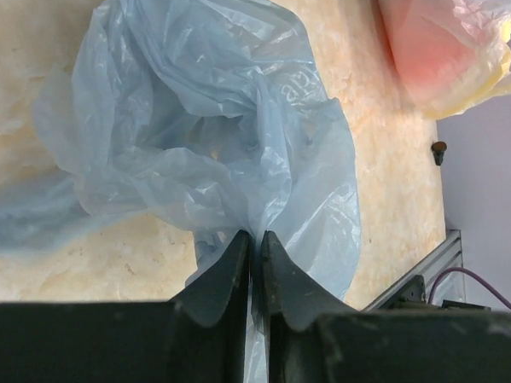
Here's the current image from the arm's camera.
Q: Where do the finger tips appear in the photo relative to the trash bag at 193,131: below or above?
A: below
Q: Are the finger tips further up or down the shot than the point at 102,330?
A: up
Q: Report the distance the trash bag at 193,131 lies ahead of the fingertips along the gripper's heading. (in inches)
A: 2.4 in
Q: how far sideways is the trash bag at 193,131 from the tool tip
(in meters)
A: 0.032 m to the left
